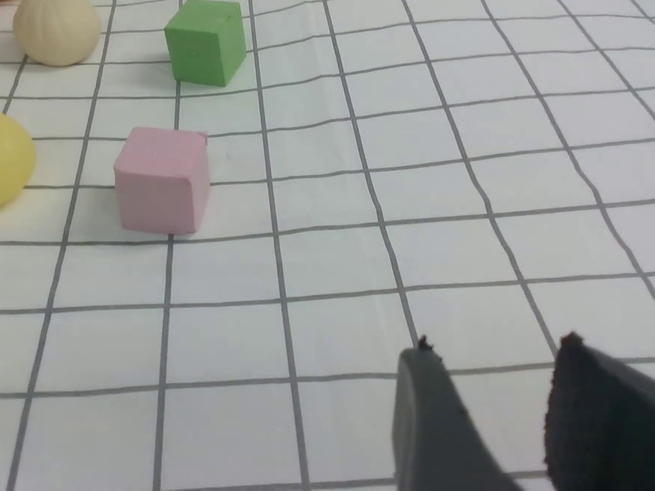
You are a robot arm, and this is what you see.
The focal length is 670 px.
**how wide the pink cube is? [centimetres]**
4 centimetres

**What depth would a depth sensor at the camera report for the pink cube? [centimetres]**
29 centimetres

